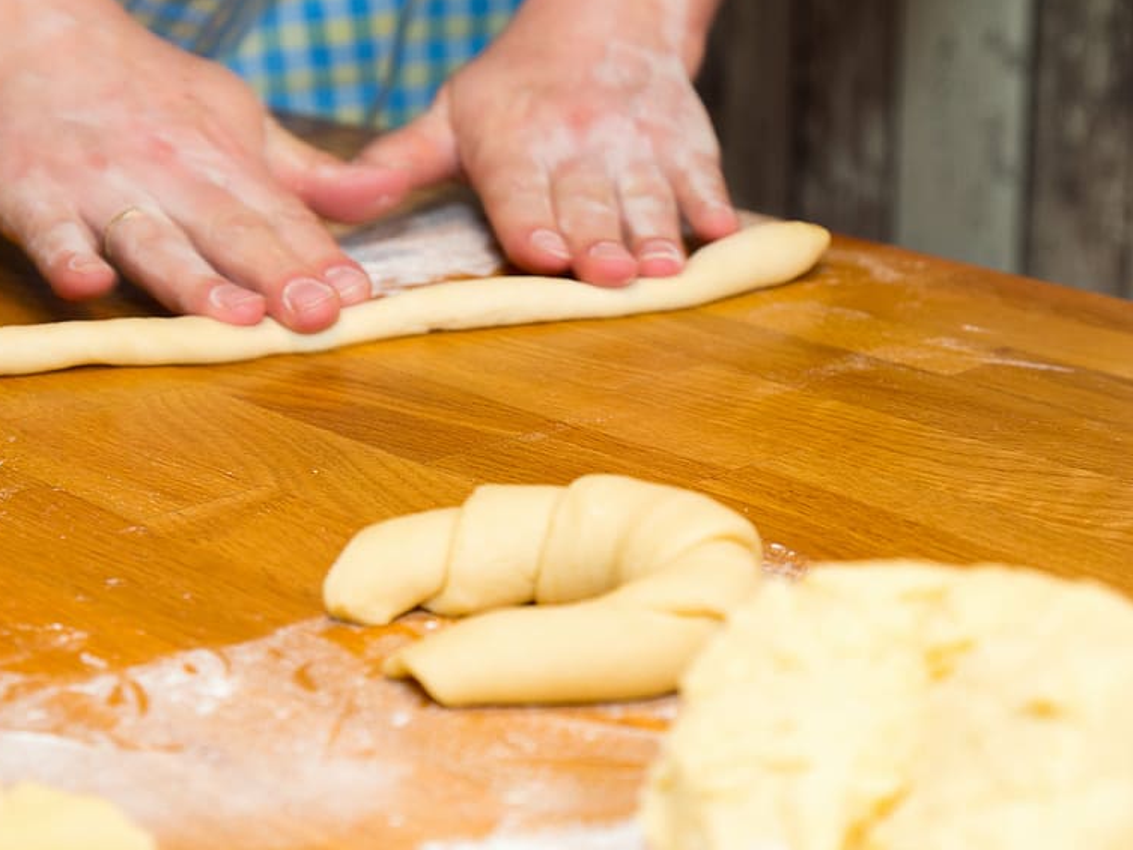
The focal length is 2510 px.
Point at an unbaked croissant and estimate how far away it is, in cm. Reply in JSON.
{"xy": [575, 575], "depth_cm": 70.0}
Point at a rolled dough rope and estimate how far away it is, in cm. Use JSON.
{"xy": [405, 312], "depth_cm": 88.0}
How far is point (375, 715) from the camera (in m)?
0.65
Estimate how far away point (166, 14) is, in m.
1.18
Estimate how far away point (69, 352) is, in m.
0.85
